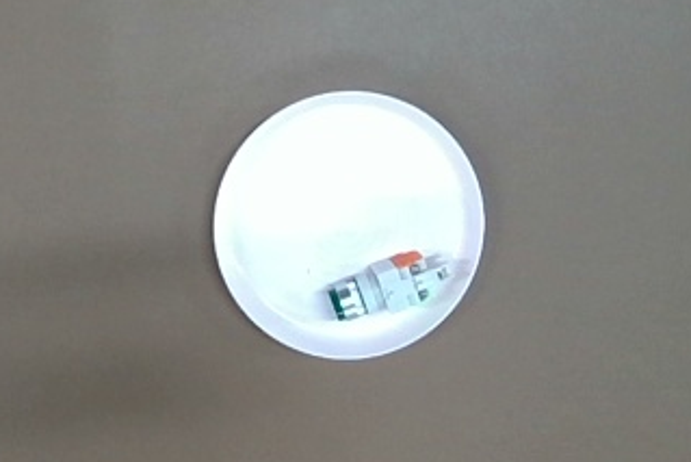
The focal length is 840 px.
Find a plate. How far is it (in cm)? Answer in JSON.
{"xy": [351, 178], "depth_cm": 58.6}
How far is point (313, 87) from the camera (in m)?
0.580
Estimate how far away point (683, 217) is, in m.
0.586
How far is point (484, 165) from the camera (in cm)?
58.5
